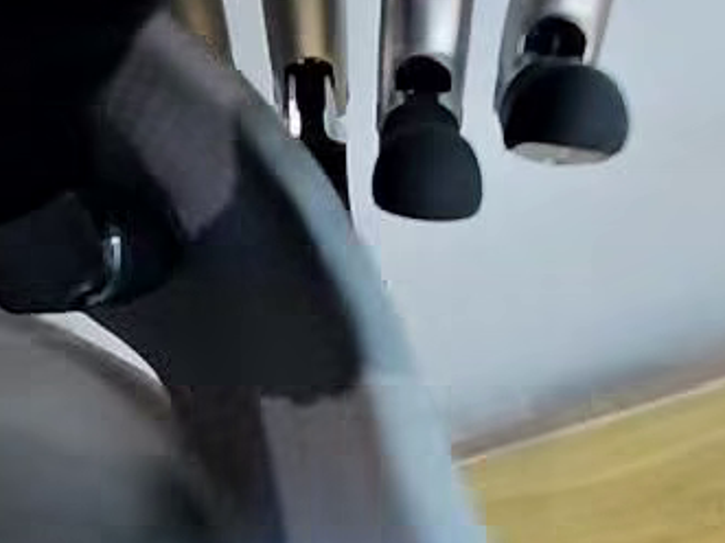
Query: What depth would a depth sensor at the camera report for point (590, 79)? Give it in cm. Roughly is fine. Don't use digits.
Result: eleven centimetres
Query: Need depth of point (222, 84) from the camera. Give it in cm. Roughly is fine. Don't use digits.
Result: six centimetres
Query: From the camera, how far is point (507, 77)? Give it in cm. Roughly is fine. Don't use digits.
Result: twelve centimetres
Query: Give me the depth of point (248, 241). Give it in cm. Roughly is fine. Don't use digits.
Result: seven centimetres
Query: what is distance of point (358, 340) to the camera
Give it in cm. Roughly is fine. Don't use digits.
Result: seven centimetres
Query: Give an estimate of the distance between point (263, 509) and point (590, 79). Give it in cm. Roughly is fine. Don't use digits.
Result: eight centimetres
